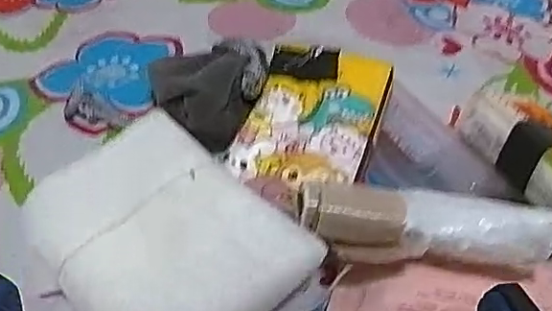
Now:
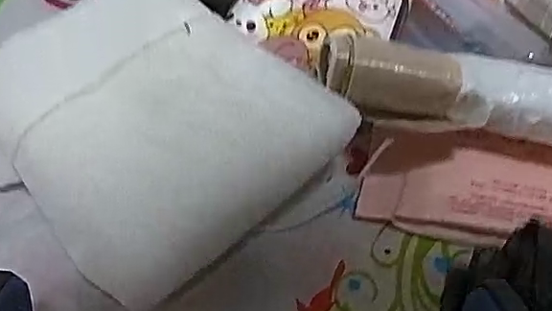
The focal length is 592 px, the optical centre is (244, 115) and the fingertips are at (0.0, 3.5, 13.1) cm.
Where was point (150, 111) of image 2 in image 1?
[164, 243]
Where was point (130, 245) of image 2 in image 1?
out of view
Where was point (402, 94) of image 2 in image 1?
[359, 231]
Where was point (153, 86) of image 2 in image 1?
[167, 223]
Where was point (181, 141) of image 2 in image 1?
[189, 268]
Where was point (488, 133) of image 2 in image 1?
[430, 256]
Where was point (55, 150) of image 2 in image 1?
[91, 273]
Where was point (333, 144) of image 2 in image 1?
[305, 271]
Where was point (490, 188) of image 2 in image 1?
[432, 297]
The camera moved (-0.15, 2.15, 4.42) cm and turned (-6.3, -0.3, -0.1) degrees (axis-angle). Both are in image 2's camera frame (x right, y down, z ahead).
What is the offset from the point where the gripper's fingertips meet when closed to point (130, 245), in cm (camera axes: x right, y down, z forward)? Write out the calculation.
In image 1: out of view, so can't triangulate
Depth ≈ 12.7 cm
Right of the camera = (x - centre x) * depth / focal length = (130 - 244) * 12.7 / 592 = -2.4 cm
Down from the camera = (y - centre y) * depth / focal length = (245 - 115) * 12.7 / 592 = 2.8 cm
From the fingertips = (right, down, depth) - fingertips = (-2.4, 2.8, 12.7) - (0.0, 3.5, 13.1) = (-2.4, -0.7, -0.4) cm
If I closed now, would that point be between the fingertips? maybe
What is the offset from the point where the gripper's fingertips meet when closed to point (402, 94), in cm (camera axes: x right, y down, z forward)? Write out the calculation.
In image 1: (359, 231)
Lens distortion: small
Corrected for the turn = (359, 231) rotated by (6.3, 0.3, 0.1) degrees = (360, 165)
Shift in y = 165 - 94 = 71 px
Pixels from centre = 165 - 115 = 50 px
Depth = (focal length * move down - pixels from centre * move ahead) / shift = (592 * 2.15 - 50 * 4.42) / 71 = (1272.8 - 221) / 71 = 1051.8 / 71 = 14.8 cm
Right of the camera = (x - centre x) * depth / focal length = (402 - 244) * 14.8 / 592 = 4.0 cm
Down from the camera = (y - centre y) * depth / focal length = (94 - 115) * 14.8 / 592 = -0.5 cm
From the fingertips = (right, down, depth) - fingertips = (4.0, -0.5, 14.8) - (0.0, 3.5, 13.1) = (4.0, -4.0, 1.7) cm
If I closed now, would that point be between the fingertips? no
